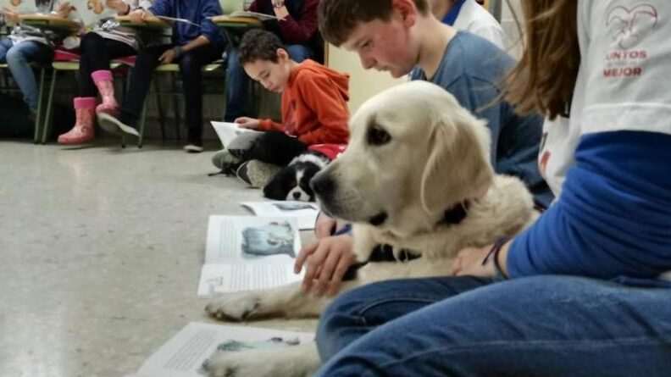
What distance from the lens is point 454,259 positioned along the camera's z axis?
1.10 metres

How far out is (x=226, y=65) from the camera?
16.1 ft

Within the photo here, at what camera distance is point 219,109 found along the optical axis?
5.60m

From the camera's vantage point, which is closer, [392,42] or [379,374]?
[379,374]

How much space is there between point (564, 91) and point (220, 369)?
73cm

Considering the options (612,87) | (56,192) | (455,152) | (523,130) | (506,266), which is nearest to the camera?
(612,87)

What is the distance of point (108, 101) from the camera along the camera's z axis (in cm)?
464

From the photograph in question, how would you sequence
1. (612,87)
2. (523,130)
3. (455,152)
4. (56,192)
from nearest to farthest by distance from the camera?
1. (612,87)
2. (455,152)
3. (523,130)
4. (56,192)

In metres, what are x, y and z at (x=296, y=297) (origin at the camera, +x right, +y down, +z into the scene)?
(-0.08, 0.24, 1.45)

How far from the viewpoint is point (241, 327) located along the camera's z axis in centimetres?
138

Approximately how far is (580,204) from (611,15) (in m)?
0.18

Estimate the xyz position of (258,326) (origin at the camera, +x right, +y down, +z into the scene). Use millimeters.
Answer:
(-162, 291, 1417)

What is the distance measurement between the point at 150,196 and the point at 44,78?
9.31ft

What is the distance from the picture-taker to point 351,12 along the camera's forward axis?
1.53 m

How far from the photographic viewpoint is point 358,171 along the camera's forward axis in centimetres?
116

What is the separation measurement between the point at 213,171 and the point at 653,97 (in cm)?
320

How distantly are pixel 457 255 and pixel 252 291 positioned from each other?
56 centimetres

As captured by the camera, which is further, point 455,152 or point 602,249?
point 455,152

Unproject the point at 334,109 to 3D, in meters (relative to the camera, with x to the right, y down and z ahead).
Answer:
(-0.01, -0.36, 3.06)

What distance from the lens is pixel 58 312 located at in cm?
151

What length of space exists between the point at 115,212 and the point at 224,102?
3168 millimetres

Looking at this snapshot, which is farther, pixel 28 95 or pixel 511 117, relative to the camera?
pixel 28 95

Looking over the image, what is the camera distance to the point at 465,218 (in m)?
1.11
